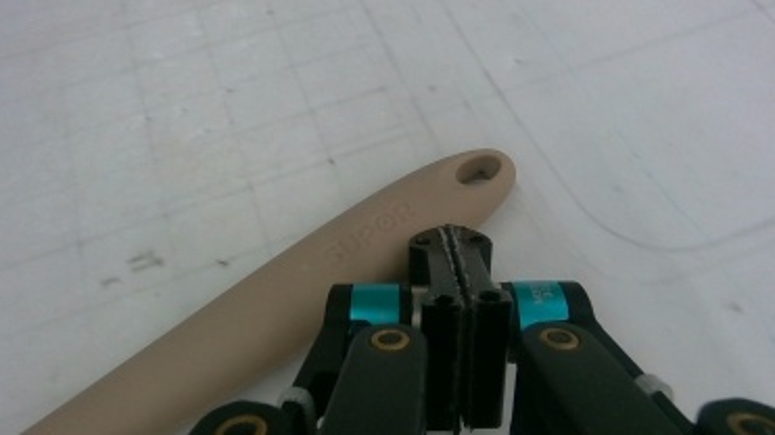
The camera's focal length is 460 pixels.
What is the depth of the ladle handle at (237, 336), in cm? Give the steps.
Physical size: about 1.6 cm
Edges: (214, 302), (263, 374)
Size in the image = sqrt((263 - 214)^2 + (374 - 302)^2) = 87 px
Distance from the camera = focal length * physical size / size in the image = 460 * 1.6 / 87 = 8.5 cm
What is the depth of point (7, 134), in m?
0.135
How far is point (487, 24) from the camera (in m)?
0.152
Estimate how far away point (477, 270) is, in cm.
7.9
